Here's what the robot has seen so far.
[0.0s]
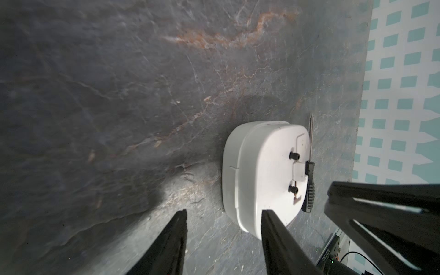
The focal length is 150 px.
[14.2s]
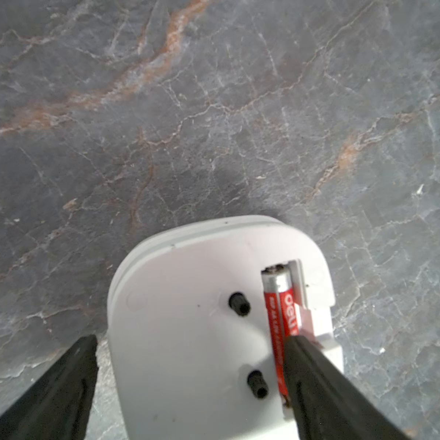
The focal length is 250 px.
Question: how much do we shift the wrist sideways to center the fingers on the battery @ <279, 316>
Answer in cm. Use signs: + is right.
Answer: 4

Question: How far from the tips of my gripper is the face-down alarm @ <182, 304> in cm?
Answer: 2

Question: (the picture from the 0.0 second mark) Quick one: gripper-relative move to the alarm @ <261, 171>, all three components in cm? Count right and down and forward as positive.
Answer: (3, -2, 2)

